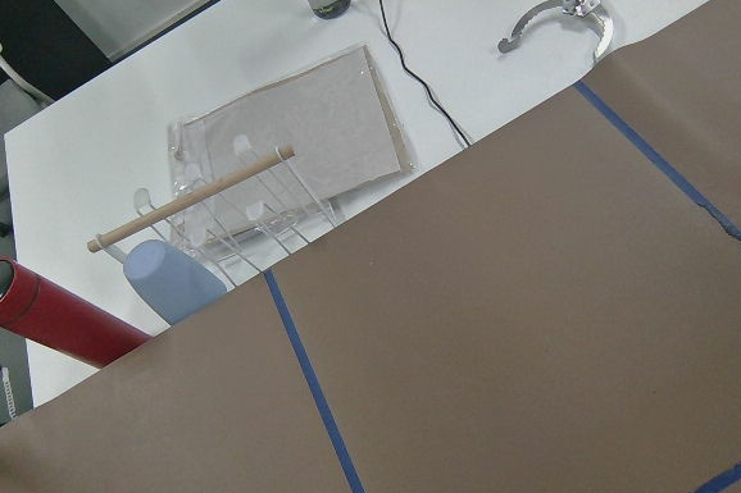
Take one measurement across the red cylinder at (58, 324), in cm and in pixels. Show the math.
True span ~ 5.8 cm
Endpoints: (47, 346), (75, 295)
Apparent span = sqrt((75 - 47)**2 + (346 - 295)**2) = 58 px
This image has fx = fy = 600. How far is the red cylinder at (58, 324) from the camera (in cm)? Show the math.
Depth = focal length * true span / apparent span = 600 * 5.8 / 58 = 60.0 cm
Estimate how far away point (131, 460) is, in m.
0.600
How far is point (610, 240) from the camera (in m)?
0.562
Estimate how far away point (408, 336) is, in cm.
57.6
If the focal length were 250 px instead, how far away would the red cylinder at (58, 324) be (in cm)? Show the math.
Depth = focal length * true span / apparent span = 250 * 5.8 / 58 = 25.0 cm
